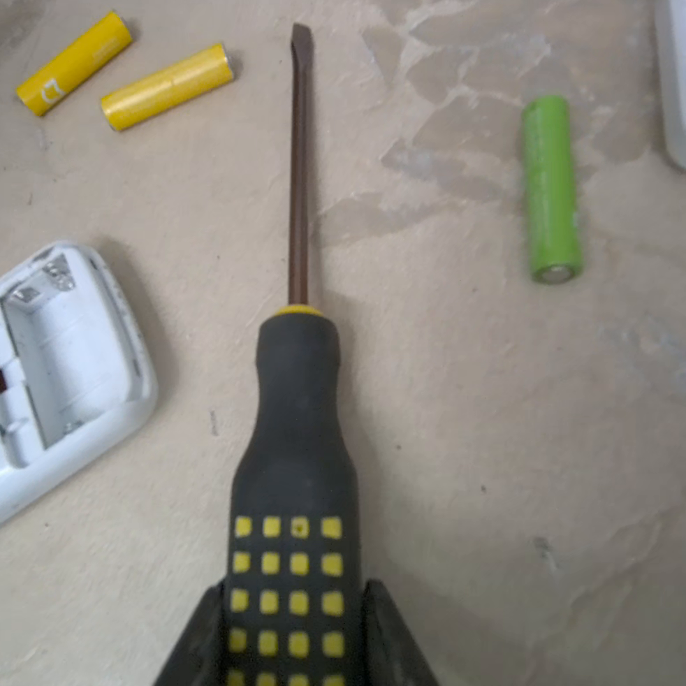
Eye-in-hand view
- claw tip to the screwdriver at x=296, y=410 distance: 3.9 centimeters.
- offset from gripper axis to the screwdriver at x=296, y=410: Right by 0.2 centimeters, then up by 3.5 centimeters.
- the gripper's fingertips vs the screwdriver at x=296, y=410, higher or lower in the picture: Lower.
